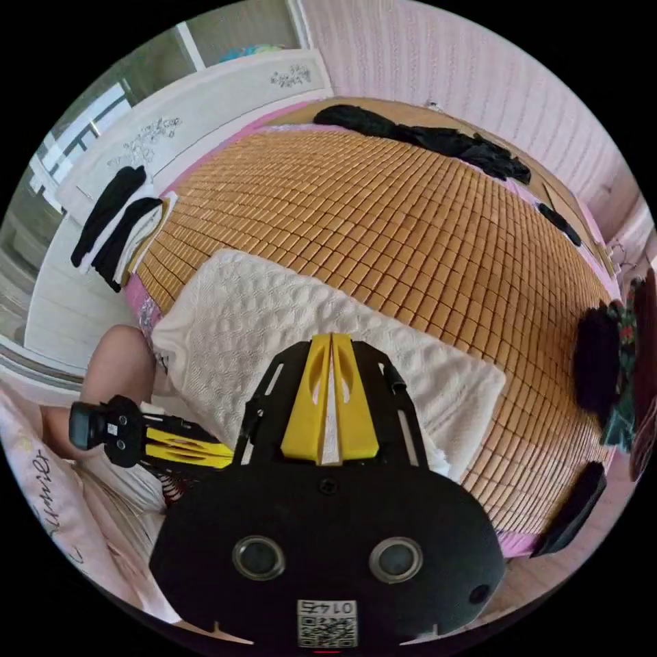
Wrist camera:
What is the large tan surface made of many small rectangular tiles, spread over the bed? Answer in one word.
Mat

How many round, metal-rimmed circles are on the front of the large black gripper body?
Two circles

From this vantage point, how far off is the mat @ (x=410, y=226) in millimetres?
346 millimeters.

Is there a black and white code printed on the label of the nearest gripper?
Yes, its label has a black and white square code on it.

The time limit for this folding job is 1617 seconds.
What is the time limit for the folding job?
1617 seconds

